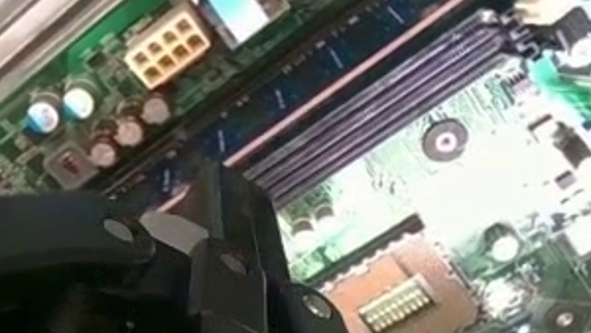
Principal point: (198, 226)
Input: Taking the camera as the origin, where is the small pale connector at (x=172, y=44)? Express it as x, y, z in millimetres along x right, y down, z forward.
Output: (-6, -43, 180)
